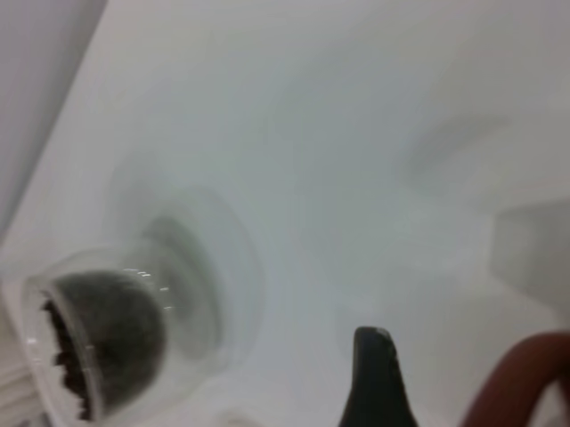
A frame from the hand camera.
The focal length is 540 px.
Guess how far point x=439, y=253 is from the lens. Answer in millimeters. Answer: around 166 millimeters
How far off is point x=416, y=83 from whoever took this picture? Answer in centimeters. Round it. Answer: around 16 centimeters
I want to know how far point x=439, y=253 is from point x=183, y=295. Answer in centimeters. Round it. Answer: around 16 centimeters
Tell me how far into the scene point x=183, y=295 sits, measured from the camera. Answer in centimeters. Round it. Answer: around 28 centimeters
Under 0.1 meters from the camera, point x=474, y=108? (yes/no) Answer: no
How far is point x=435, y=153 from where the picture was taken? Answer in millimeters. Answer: around 158 millimeters
